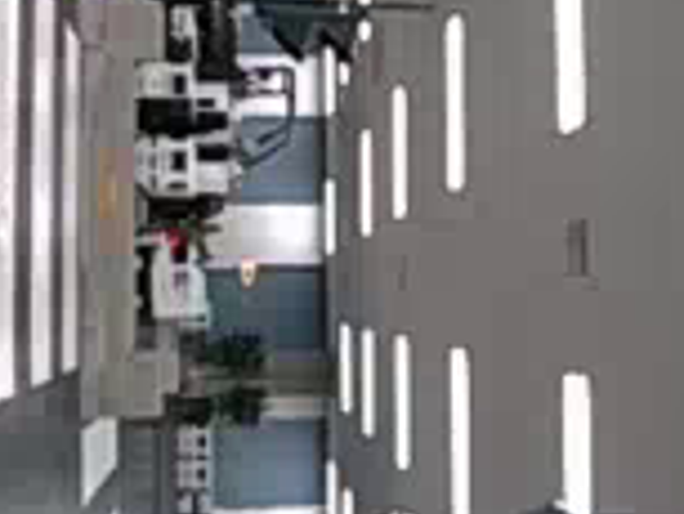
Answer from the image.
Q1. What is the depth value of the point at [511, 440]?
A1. The range from the camera to the point at [511, 440] is 5721mm.

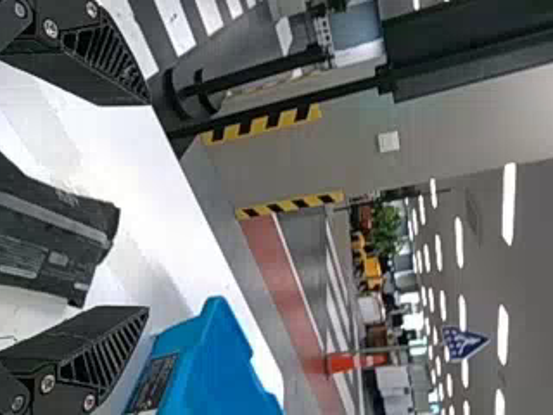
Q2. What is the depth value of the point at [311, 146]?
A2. The range from the camera to the point at [311, 146] is 2428mm.

